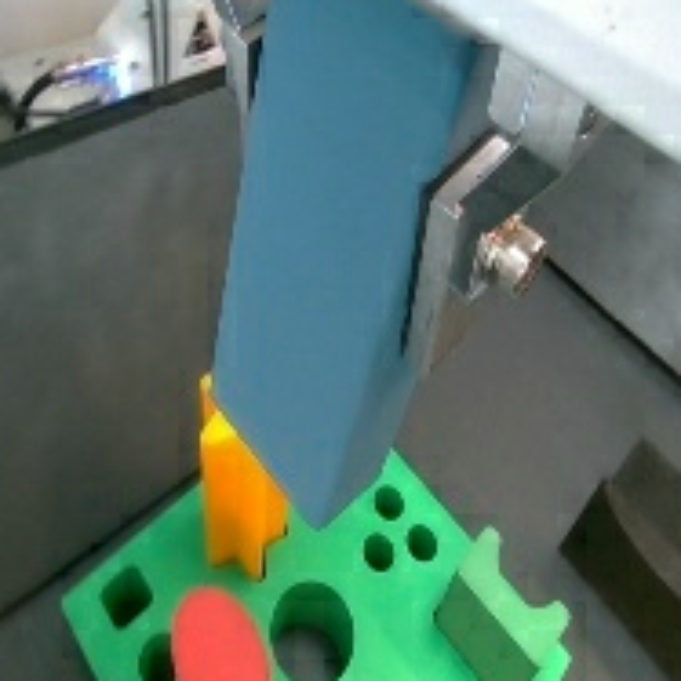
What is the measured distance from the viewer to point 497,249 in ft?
0.391

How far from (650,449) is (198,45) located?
0.521 meters

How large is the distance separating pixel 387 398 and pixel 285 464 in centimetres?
3.4

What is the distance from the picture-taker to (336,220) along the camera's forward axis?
0.426ft

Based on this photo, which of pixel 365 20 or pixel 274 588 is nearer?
pixel 365 20

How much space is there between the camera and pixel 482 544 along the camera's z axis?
13.43 inches

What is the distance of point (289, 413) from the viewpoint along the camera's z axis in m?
0.157

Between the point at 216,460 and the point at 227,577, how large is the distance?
88mm

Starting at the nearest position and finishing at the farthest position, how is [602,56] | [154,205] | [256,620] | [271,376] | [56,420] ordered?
[602,56] → [271,376] → [256,620] → [56,420] → [154,205]

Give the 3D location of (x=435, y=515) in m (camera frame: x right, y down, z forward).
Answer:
(0.067, 0.094, 0.407)

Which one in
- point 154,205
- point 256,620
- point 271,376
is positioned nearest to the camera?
point 271,376

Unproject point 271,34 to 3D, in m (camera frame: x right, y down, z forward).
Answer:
(-0.015, -0.050, 0.126)

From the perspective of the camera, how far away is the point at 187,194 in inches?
17.46

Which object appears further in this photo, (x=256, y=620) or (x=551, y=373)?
(x=551, y=373)

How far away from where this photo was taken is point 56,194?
38.8cm

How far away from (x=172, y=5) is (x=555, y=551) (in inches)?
20.19

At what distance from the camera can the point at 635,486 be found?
0.492 metres

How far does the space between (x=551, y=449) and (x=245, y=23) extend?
456 mm

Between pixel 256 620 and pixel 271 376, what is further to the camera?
pixel 256 620

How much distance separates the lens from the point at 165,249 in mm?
434

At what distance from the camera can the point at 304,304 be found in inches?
5.64

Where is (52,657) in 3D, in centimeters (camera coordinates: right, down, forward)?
(-19.1, 15.8, 36.2)

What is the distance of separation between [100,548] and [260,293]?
0.326 meters
